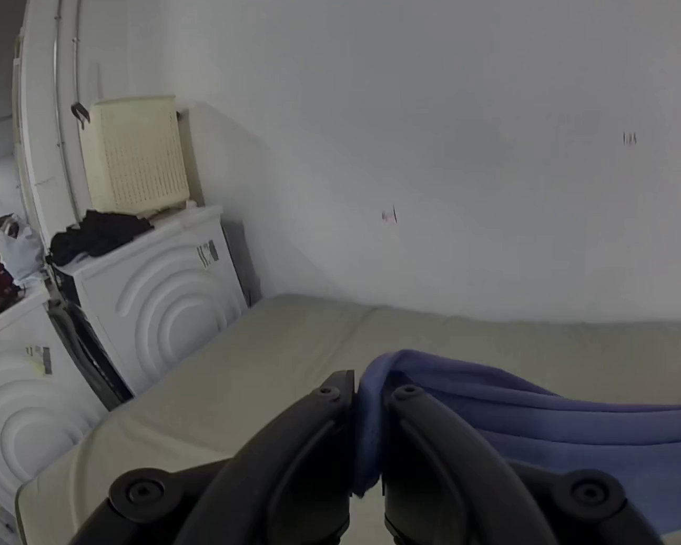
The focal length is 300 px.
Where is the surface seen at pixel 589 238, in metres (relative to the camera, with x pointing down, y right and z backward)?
(-0.071, 0.610, -0.562)

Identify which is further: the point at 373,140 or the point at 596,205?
the point at 373,140

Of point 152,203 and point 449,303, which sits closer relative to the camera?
point 449,303

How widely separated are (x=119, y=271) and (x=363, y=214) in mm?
736

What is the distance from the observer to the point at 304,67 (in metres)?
0.741

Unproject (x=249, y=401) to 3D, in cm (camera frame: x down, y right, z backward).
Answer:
(28.5, -20.2, -60.7)

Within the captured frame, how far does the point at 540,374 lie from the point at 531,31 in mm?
761

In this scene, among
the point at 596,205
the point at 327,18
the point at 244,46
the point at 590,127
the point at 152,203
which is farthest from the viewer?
the point at 152,203

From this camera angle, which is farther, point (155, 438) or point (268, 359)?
point (268, 359)

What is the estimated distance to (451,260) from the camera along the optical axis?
2.578ft

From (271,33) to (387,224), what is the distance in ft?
2.388

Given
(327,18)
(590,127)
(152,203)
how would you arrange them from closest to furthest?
(590,127) < (327,18) < (152,203)

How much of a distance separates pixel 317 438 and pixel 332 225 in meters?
0.893

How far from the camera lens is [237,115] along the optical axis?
943 mm

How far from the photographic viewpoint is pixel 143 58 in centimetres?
110.0

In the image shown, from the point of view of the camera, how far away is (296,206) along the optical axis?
98.4cm

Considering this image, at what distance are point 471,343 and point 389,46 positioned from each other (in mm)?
772

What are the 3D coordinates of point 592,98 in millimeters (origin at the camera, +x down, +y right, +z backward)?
(-378, 559, -422)

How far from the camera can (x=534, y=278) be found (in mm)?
681

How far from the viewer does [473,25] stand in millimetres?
482

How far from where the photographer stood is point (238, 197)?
1114 millimetres

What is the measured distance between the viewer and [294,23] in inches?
26.97

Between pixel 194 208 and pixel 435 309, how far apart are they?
3.180 ft
